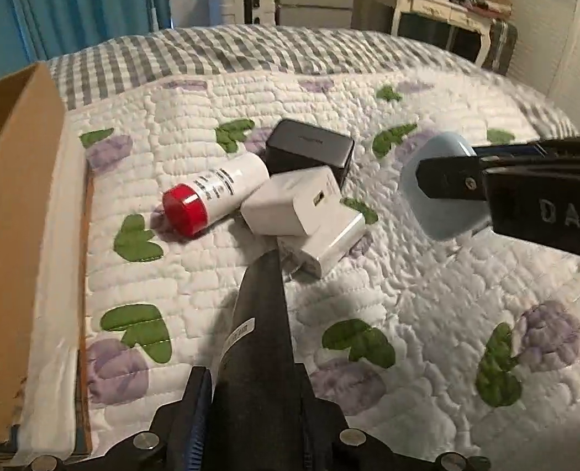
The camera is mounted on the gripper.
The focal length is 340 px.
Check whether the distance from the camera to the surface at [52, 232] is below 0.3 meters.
Yep
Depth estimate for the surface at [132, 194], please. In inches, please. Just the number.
9.3
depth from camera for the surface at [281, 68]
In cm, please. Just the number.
35.6
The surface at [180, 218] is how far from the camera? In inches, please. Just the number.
8.6
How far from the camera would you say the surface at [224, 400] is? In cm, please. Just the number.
9.4
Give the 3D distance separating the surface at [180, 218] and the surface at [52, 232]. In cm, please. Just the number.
9.0
